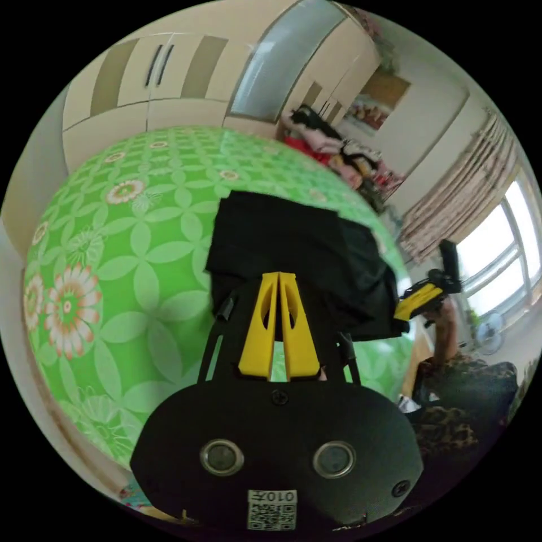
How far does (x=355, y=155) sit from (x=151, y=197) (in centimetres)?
187.8

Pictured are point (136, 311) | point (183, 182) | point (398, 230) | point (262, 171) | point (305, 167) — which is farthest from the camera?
point (398, 230)

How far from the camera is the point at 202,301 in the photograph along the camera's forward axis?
0.18 metres

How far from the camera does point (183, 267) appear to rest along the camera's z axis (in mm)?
191

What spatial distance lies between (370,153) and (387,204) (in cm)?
67.2

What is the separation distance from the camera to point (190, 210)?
241 mm

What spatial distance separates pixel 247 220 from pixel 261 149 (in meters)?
0.51

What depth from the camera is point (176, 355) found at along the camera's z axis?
0.463 feet

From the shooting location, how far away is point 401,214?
1.47 metres

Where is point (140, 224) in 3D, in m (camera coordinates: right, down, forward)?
(-0.212, -0.083, 0.191)

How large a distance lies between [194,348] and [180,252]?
12.9 centimetres

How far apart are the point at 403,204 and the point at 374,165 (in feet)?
1.93

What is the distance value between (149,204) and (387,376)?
1.835ft

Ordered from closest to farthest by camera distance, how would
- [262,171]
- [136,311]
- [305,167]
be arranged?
[136,311] → [262,171] → [305,167]

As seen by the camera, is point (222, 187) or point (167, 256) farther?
point (222, 187)

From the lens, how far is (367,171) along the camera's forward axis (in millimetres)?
1302

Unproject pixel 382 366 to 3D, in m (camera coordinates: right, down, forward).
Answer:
(0.217, 0.179, 0.239)

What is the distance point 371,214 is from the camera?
0.63 metres

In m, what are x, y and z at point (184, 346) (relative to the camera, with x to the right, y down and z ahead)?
(-0.098, 0.077, 0.149)

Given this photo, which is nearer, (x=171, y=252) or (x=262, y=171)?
(x=171, y=252)

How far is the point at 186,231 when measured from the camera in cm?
21.9

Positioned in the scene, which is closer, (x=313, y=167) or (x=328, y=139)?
(x=313, y=167)

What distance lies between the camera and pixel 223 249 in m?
0.22
